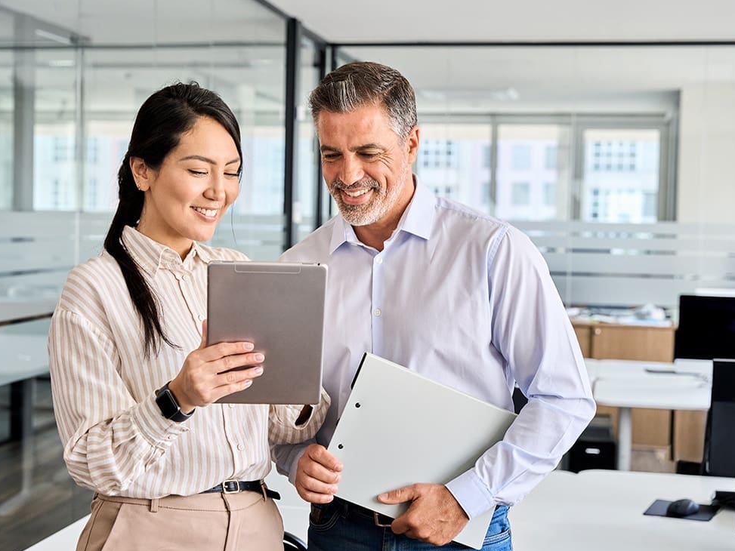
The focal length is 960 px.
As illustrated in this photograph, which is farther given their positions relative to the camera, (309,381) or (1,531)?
(1,531)

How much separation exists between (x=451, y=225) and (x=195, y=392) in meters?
0.66

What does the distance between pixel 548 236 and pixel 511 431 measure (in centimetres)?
580

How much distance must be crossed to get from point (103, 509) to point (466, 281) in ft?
2.44

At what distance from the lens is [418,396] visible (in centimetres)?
169

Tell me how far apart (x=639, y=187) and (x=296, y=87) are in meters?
2.67

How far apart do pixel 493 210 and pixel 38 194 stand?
4.53 meters

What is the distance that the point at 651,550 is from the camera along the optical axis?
8.27ft

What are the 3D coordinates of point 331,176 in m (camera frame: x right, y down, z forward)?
(-0.06, -0.18, 1.73)

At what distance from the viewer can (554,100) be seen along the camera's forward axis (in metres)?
7.38

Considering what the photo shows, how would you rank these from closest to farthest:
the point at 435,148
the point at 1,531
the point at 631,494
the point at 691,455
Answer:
the point at 631,494, the point at 1,531, the point at 691,455, the point at 435,148

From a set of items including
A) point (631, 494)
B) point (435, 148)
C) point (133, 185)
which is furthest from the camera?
point (435, 148)

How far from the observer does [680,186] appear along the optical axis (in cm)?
719

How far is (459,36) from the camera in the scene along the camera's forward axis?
7342 millimetres

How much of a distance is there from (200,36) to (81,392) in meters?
4.01

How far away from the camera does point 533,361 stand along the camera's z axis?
1721 mm

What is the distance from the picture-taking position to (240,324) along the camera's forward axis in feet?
4.65

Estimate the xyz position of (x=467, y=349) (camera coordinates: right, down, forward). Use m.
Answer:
(0.18, 0.14, 1.76)

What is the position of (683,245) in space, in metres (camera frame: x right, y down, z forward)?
(2.37, -0.22, 7.19)

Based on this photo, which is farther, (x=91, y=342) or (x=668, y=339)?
(x=668, y=339)

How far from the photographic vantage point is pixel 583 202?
7.32m

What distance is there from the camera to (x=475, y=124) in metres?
7.49

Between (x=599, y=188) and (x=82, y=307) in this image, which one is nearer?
(x=82, y=307)
